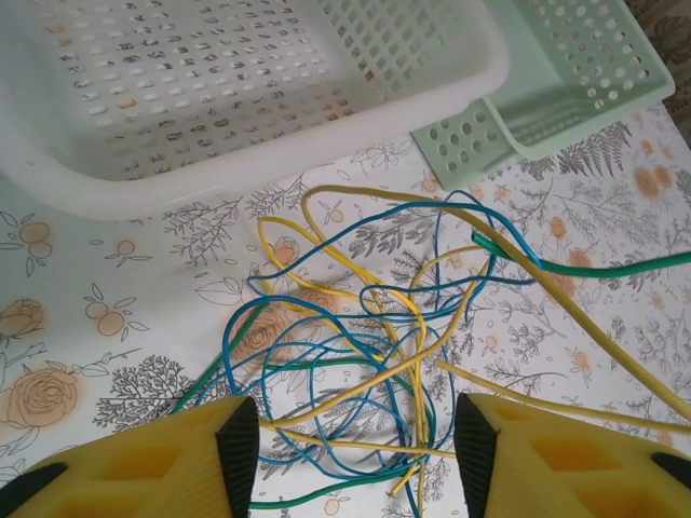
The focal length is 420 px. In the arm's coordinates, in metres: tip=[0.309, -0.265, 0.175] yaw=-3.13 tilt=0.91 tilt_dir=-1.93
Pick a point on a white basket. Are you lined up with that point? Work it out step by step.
White basket: pixel (214, 94)
Spot straight below the gripper: (236, 421)
Gap right in the picture ~ -0.034 m
Gap up in the picture ~ 0.202 m
Picture right, in the arm's axes = (cos(yaw), sin(yaw)) = (cos(-3.13), sin(-3.13)) = (-1.000, -0.012)
Picture up, in the arm's axes = (-sin(yaw), cos(yaw)) = (0.012, -1.000)
Move = gap right * picture right + gap up * picture up = -0.034 * (-1.000, -0.012) + 0.202 * (0.012, -1.000) = (0.036, -0.202) m
Goal = tip + move = (0.309, -0.265) + (0.036, -0.202) = (0.345, -0.467) m
Distance to move = sqrt(0.036**2 + (-0.202)**2) = 0.205 m
Lined up (within 0.02 m)? 0.205 >= 0.02, so no
